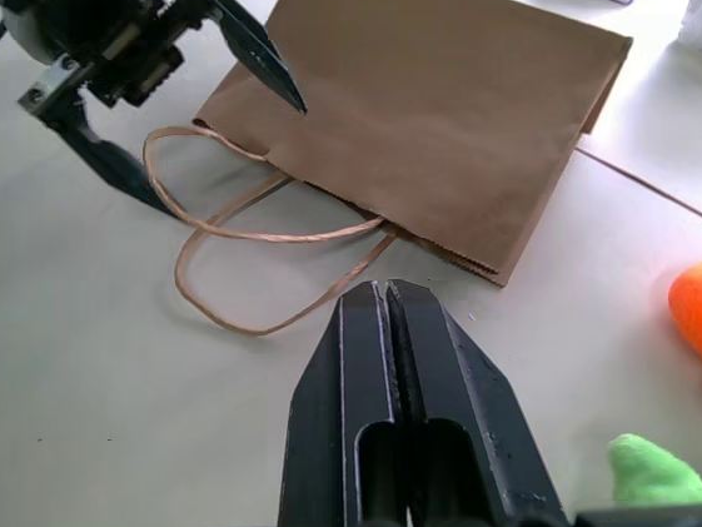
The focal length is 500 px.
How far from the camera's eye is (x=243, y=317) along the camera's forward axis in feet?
0.778

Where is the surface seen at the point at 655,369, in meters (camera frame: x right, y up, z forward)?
(0.138, -0.048, 0.224)

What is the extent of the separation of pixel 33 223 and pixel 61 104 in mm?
95

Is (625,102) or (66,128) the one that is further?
(625,102)

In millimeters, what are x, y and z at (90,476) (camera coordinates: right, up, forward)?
(-105, -86, 197)

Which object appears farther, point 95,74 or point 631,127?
point 631,127

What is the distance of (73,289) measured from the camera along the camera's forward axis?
0.247 meters

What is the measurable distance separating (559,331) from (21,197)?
0.996 feet

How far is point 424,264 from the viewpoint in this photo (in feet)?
0.833

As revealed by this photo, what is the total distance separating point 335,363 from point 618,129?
0.319 metres

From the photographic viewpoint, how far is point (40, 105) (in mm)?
201

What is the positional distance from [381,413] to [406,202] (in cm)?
20.4

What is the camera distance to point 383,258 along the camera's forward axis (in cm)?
25.6

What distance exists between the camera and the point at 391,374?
69 millimetres

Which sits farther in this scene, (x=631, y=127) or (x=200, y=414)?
(x=631, y=127)

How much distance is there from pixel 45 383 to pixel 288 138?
0.174 metres

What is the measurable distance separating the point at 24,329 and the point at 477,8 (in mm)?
292

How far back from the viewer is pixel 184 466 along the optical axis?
198 millimetres

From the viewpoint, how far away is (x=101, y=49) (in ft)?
0.676

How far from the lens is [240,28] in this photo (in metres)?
0.217

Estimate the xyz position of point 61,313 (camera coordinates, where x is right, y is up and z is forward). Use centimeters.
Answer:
(-14.3, -2.5, 24.0)
